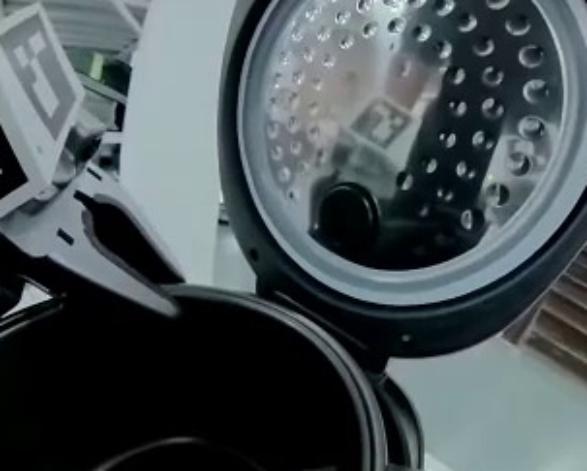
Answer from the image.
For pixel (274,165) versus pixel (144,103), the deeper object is pixel (144,103).
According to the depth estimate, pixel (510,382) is 122.8 centimetres from the camera.
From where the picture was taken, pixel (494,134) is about 12.0 centimetres away.
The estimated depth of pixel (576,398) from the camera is 109.7 centimetres.
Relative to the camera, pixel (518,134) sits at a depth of 11.2 centimetres.
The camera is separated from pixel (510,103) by 11.3 centimetres.
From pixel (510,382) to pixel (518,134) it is 181.4 centimetres.
